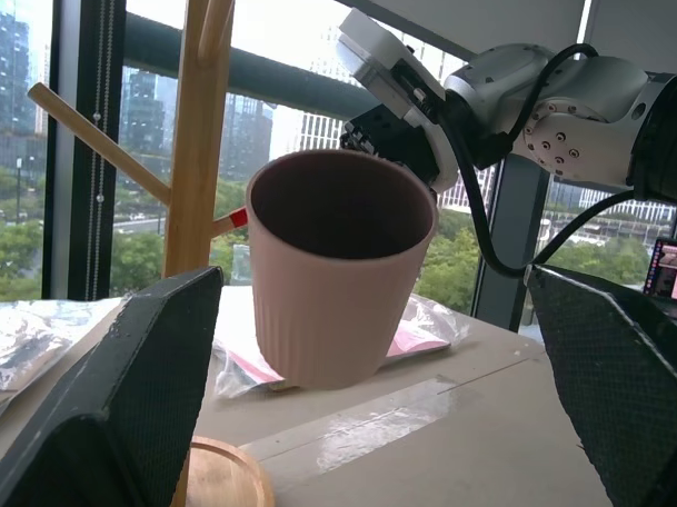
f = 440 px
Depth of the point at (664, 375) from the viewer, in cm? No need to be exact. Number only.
6
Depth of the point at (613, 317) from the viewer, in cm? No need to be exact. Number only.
7
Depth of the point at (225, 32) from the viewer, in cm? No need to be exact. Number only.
18
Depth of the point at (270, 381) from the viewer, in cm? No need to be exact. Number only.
43
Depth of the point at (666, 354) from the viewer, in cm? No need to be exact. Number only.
6
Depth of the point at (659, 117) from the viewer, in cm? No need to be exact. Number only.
22
